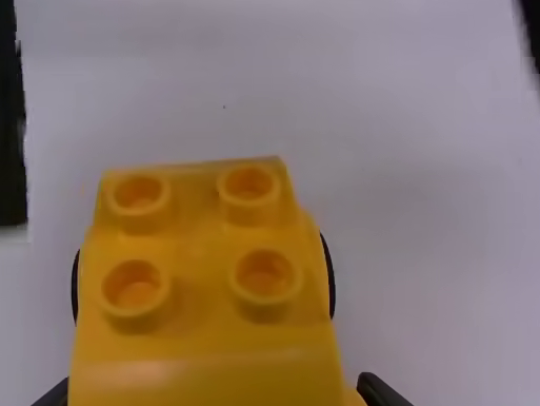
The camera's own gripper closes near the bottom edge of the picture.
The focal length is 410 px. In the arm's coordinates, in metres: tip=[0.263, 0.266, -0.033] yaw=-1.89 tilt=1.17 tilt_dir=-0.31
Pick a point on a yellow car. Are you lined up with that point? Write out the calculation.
Yellow car: at (198, 274)
Spot straight below the gripper: (223, 399)
Gap right in the image ≈ -0.003 m
Gap up in the image ≈ 0.003 m
Image right, in the arm's axes = (cos(yaw), sin(yaw)) = (cos(-1.89), sin(-1.89)) = (-0.314, -0.949)
Image up, in the arm's axes = (-sin(yaw), cos(yaw)) = (0.949, -0.314)
Move = gap right × image right + gap up × image up = -0.003 × (-0.314, -0.949) + 0.003 × (0.949, -0.314) = (0.004, 0.002) m
New position = tip + move = (0.263, 0.266) + (0.004, 0.002) = (0.267, 0.268) m
Length of the move = √(0.004² + 0.002²) = 0.004 m
Lined up (within 0.02 m)? 0.004 < 0.02, so yes
